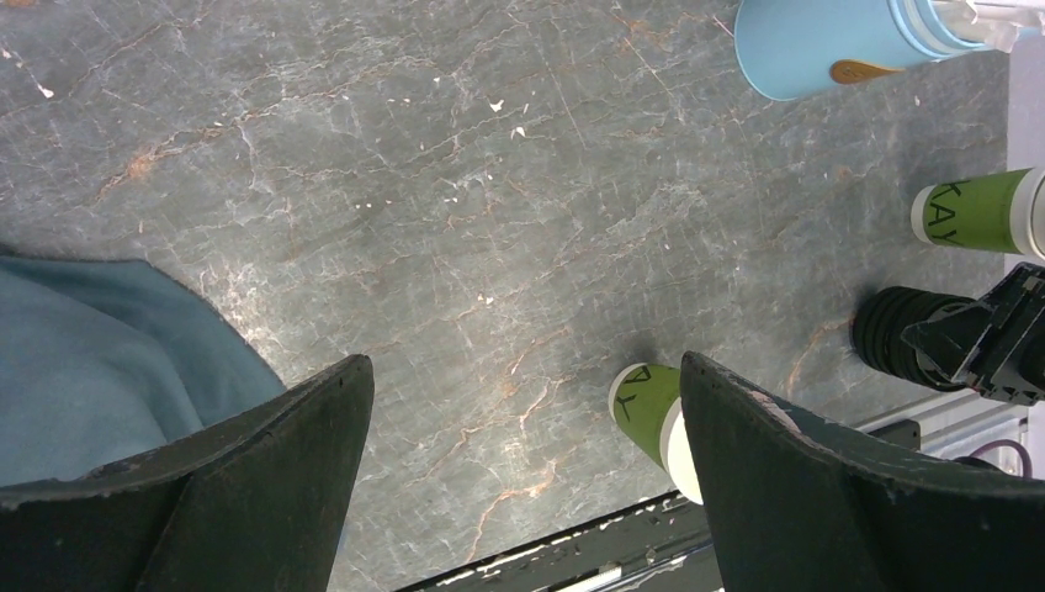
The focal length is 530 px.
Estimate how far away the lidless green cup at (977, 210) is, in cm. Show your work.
Physical size ≈ 6.8 cm
Opposite edges: (977, 178), (977, 249)
Size in the image = 249 - 178 = 71 px
Distance from the camera = focal length · physical size / size in the image = 530 · 6.8 / 71 = 50.8 cm
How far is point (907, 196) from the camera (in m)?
0.554
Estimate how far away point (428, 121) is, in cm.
37.7
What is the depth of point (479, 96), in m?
0.387
